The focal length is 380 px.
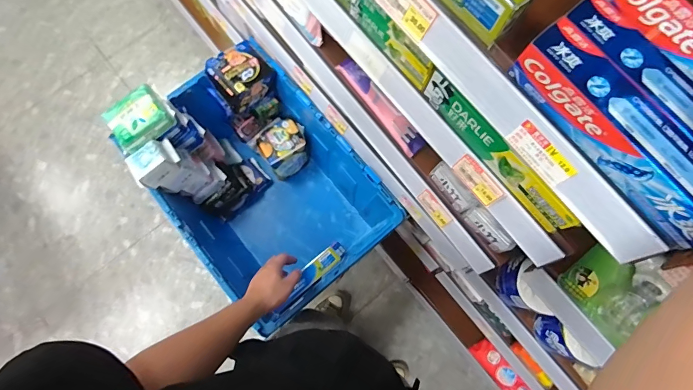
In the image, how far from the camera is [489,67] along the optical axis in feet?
1.140

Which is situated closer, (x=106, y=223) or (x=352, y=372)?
(x=352, y=372)

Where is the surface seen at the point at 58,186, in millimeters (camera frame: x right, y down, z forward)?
(-1256, -37, 1662)

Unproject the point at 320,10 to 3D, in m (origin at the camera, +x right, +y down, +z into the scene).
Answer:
(-0.038, -0.271, 0.555)

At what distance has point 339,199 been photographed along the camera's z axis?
3.781 ft

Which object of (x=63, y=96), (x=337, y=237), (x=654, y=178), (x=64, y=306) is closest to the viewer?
(x=654, y=178)

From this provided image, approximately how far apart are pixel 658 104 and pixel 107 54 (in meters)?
2.141

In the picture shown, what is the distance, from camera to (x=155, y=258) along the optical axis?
5.237 feet

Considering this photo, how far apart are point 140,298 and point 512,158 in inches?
62.74

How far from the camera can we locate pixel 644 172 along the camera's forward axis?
0.948 feet

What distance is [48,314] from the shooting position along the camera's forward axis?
59.98 inches

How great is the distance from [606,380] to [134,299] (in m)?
1.674

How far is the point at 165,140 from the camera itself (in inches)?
33.06

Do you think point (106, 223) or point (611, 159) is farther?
point (106, 223)

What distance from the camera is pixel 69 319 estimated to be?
1.514 metres

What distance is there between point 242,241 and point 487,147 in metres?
0.855

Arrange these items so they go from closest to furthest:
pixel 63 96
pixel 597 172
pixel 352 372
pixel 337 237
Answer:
pixel 597 172, pixel 352 372, pixel 337 237, pixel 63 96

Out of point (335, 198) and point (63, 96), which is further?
point (63, 96)

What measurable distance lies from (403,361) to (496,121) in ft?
4.571

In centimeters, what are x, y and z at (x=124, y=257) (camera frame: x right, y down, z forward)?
(-93.2, 26.4, 159.5)

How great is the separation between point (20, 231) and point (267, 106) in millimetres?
1361

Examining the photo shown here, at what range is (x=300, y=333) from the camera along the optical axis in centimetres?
70.1

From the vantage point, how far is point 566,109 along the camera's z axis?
1.020 ft
